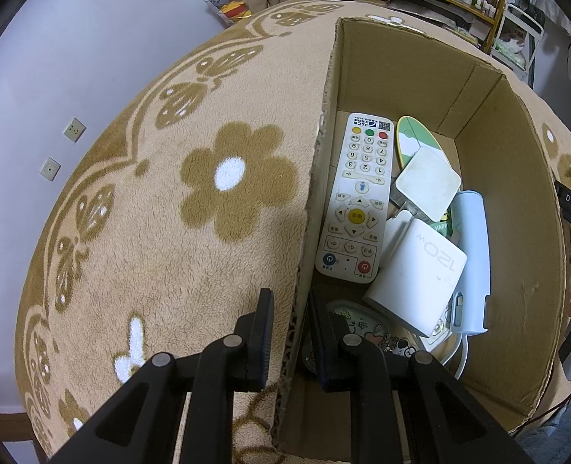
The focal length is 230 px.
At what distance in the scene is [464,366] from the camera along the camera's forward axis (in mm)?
120

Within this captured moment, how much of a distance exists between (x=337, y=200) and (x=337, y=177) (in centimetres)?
1.8

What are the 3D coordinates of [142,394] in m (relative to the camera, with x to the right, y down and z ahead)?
(-0.046, 0.051, 0.051)

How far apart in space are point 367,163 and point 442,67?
10.9 cm

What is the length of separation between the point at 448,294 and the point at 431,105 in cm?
16.4

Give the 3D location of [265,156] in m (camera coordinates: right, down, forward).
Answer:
(-0.018, -0.068, 0.204)

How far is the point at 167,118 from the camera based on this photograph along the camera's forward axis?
0.253 meters

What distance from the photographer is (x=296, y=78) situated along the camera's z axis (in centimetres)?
23.2

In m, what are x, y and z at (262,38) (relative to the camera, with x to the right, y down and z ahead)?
(-0.040, -0.320, 0.290)

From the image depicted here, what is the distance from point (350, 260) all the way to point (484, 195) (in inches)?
5.15

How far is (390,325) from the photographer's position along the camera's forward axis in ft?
0.445

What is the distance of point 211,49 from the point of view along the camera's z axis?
31.0 cm

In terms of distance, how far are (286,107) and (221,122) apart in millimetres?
70

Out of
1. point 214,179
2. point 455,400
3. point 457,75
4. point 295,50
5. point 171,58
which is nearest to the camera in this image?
point 455,400

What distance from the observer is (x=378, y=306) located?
0.416 ft

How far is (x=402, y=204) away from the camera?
0.519ft

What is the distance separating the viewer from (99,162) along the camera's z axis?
26.2 cm

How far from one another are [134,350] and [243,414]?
0.117 metres

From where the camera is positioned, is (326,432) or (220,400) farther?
(326,432)

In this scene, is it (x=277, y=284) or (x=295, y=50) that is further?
(x=295, y=50)

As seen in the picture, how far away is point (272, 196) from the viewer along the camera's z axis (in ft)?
0.627

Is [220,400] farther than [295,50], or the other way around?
[295,50]

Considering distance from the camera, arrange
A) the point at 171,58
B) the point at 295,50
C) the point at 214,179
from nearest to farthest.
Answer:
the point at 214,179, the point at 295,50, the point at 171,58
